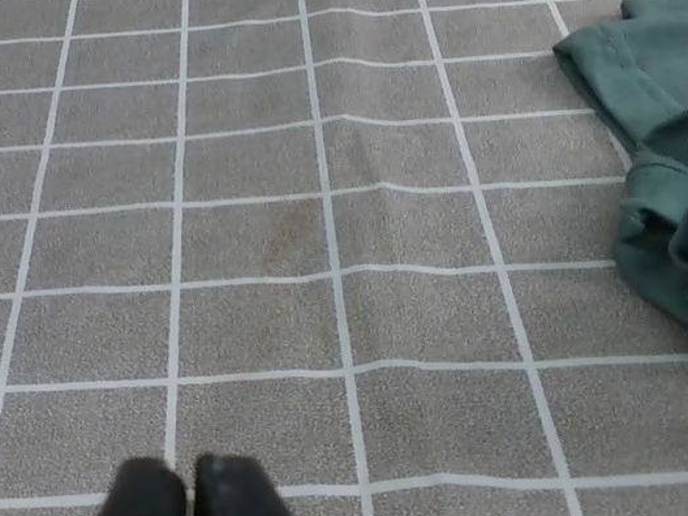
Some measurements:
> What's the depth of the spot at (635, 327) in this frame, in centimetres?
33.5 centimetres
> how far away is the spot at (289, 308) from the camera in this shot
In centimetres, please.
34.1 centimetres
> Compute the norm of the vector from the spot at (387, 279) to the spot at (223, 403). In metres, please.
0.066 metres
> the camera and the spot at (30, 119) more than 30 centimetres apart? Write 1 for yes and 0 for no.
1
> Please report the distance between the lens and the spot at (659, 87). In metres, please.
0.417 metres
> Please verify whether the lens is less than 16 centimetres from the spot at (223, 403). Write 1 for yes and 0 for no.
0
